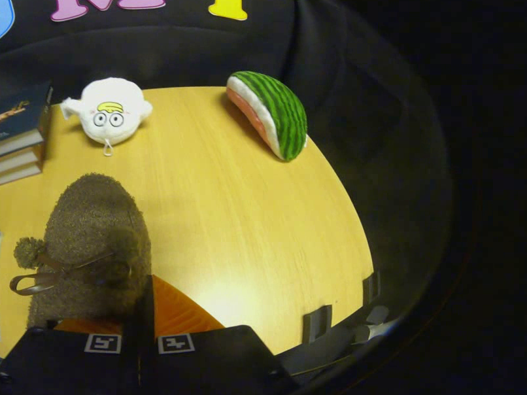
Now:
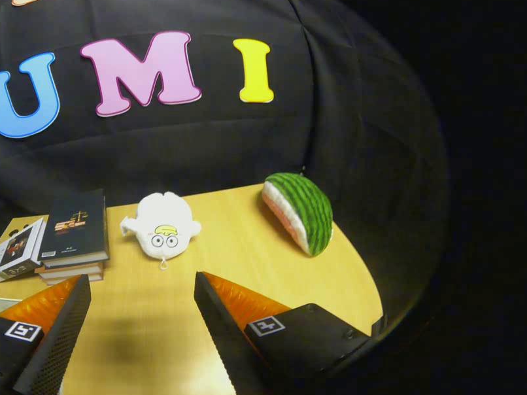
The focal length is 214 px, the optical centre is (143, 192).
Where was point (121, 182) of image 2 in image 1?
[76, 80]
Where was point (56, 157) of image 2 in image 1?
[8, 62]
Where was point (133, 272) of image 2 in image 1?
[74, 161]
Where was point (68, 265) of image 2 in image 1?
[3, 154]
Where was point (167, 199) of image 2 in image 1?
[119, 84]
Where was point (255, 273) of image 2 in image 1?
[215, 165]
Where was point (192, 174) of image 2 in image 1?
[152, 74]
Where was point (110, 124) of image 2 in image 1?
[66, 28]
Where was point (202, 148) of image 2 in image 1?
[164, 47]
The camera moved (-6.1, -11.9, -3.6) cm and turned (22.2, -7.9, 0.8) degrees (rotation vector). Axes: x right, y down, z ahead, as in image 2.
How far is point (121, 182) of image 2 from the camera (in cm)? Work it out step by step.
In image 1: (76, 80)
Lens distortion: too large to triangulate
Depth ≈ 78.4 cm
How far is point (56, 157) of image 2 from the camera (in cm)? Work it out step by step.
In image 1: (8, 62)
Lens distortion: too large to triangulate
Depth ≈ 71.2 cm
